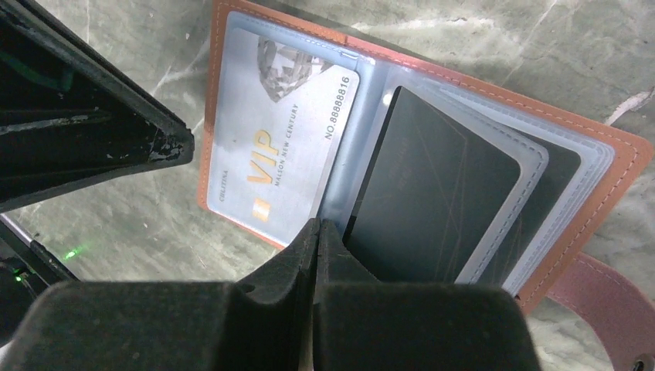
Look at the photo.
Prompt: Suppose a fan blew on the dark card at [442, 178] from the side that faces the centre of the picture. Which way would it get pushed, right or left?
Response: right

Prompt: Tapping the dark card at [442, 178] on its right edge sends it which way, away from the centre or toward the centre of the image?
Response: toward the centre

